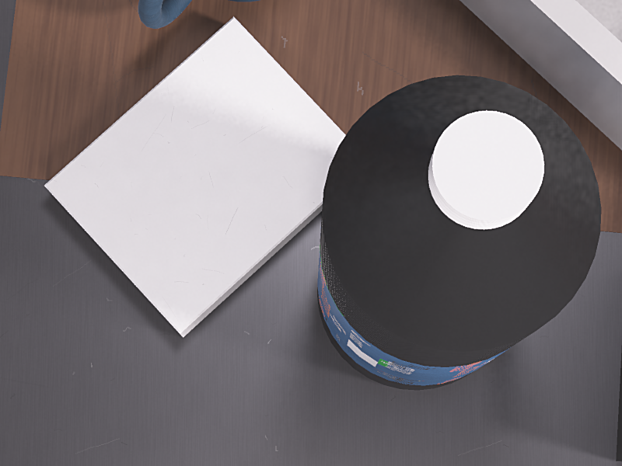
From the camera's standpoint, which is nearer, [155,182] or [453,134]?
[453,134]

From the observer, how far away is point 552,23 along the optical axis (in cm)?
70.6

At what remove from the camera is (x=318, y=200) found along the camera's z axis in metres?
0.746

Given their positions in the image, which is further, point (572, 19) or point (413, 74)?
point (413, 74)

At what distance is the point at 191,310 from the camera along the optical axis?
0.739 m

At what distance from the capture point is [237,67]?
75.5cm

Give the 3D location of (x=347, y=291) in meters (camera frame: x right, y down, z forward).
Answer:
(0.012, 0.018, 0.528)

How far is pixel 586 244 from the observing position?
521mm

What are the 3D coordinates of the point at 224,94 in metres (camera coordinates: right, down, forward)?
(-0.039, -0.062, 0.753)

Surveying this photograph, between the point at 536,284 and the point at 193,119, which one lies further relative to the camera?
the point at 193,119

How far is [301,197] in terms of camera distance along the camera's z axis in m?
0.747

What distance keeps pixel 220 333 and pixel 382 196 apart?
27.4 cm

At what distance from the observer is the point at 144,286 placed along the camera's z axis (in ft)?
2.430

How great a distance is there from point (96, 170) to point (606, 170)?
23.1cm

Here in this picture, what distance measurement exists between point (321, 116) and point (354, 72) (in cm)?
3.6

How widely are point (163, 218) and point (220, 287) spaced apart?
4.0 centimetres

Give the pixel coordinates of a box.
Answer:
(204, 176)

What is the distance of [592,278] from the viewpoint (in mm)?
763
